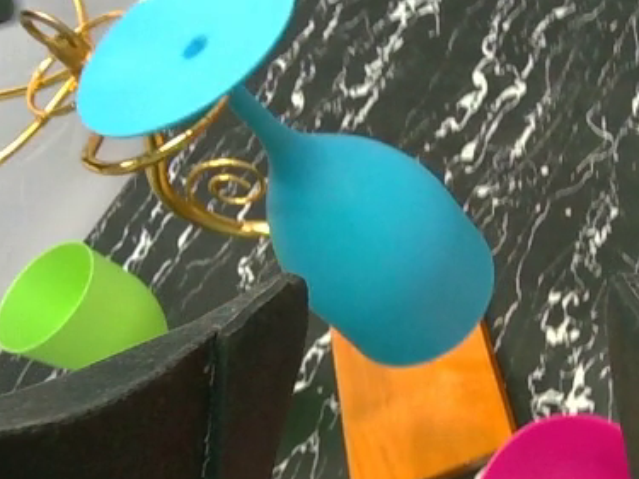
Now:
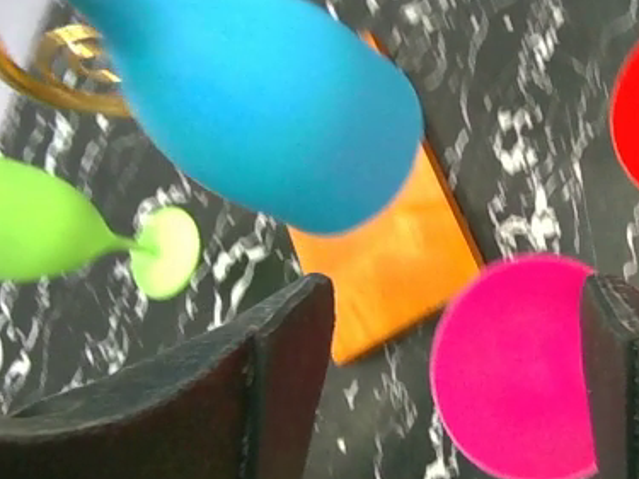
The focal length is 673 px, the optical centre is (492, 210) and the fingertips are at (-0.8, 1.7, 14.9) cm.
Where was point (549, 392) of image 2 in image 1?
out of view
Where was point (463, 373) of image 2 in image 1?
out of view
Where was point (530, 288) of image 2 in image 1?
[571, 447]
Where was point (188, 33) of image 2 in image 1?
[338, 177]
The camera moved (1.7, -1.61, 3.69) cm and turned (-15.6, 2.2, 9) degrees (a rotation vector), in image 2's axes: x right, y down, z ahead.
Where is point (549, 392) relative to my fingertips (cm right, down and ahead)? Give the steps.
Match in image 1: out of view, so can't triangulate
Estimated depth ≈ 29.6 cm
Right of the camera = (x − centre x) × depth / focal length = (549 − 492) × 29.6 / 673 = 2.5 cm
Down from the camera = (y − centre y) × depth / focal length = (392 − 210) × 29.6 / 673 = 8.0 cm
Offset = (right, down, depth) − fingertips = (2.5, 8.0, 29.6) − (-0.8, 1.7, 14.9) = (3.3, 6.3, 14.7) cm
Between the fingers? no
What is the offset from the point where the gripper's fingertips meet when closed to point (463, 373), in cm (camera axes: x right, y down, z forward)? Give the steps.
Match in image 1: out of view, so can't triangulate
Estimated depth ≈ 26.9 cm
Right of the camera = (x − centre x) × depth / focal length = (463 − 492) × 26.9 / 673 = -1.2 cm
Down from the camera = (y − centre y) × depth / focal length = (373 − 210) × 26.9 / 673 = 6.5 cm
Offset = (right, down, depth) − fingertips = (-1.2, 6.5, 26.9) − (-0.8, 1.7, 14.9) = (-0.4, 4.8, 12.0) cm
Between the fingers? no
